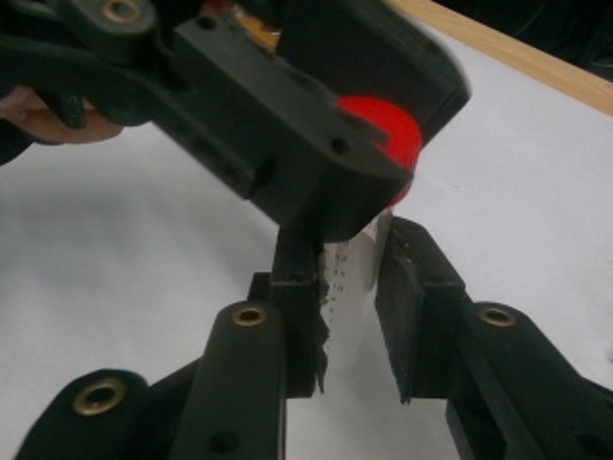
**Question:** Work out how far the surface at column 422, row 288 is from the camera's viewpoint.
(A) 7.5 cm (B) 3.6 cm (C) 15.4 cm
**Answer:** A

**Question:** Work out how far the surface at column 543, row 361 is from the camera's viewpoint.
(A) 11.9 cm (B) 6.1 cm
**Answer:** B

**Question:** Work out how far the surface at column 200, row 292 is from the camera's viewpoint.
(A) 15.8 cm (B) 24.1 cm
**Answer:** B

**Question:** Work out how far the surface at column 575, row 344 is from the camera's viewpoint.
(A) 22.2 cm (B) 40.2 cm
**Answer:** A

